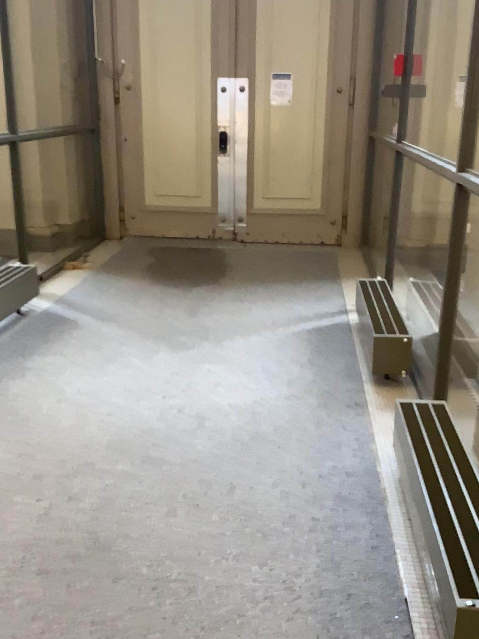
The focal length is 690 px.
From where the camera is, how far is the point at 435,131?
4.29 meters

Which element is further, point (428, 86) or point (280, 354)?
point (428, 86)

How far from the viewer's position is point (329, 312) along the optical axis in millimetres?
4769

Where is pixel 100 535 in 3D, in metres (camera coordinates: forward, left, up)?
(2.37, 0.47, -0.73)

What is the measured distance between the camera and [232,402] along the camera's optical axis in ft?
11.2

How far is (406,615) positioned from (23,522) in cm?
132

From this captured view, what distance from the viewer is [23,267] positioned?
15.5ft

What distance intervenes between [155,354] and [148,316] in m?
0.70

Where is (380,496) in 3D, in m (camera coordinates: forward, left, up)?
(2.61, -0.53, -0.67)

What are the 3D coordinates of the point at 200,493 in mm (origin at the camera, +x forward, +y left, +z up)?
(2632, 149, -658)

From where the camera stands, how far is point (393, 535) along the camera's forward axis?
2.37 metres

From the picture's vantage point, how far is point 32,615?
6.60 ft

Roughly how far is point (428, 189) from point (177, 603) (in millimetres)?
3348

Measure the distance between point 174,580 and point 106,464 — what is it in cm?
78

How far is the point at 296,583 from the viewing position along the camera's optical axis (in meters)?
2.15

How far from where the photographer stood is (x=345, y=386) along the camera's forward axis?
11.8 ft

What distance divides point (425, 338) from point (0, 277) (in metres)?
2.64

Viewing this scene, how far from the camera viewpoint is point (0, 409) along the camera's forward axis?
3.32 metres

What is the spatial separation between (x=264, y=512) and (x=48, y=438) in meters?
1.08
